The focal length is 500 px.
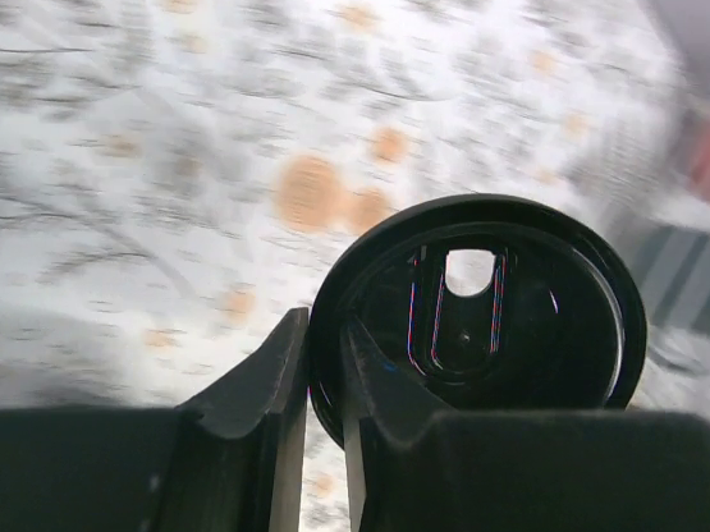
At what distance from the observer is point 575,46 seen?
0.35 metres

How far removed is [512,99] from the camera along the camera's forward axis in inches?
13.07

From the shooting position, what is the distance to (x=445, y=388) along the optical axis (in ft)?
0.50

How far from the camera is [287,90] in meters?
0.24

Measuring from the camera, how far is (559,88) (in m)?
0.36

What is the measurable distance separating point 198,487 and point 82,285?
19.7cm

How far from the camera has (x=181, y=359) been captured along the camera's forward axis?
244 millimetres

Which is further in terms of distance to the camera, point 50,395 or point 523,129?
point 523,129

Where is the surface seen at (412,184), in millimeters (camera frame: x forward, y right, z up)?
(301, 34, 48)

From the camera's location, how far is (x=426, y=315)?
0.15 metres

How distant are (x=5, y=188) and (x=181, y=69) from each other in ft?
0.28

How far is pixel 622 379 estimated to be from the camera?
13.7 cm

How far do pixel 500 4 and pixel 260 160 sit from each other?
7.21 inches

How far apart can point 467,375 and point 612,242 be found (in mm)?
334

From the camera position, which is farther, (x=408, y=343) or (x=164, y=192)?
(x=164, y=192)

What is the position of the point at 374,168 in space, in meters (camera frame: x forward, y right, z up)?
(0.282, 0.011, 0.055)

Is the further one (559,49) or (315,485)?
(559,49)

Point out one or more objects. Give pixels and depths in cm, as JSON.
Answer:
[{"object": "black lid", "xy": [479, 321], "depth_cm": 15.0}]
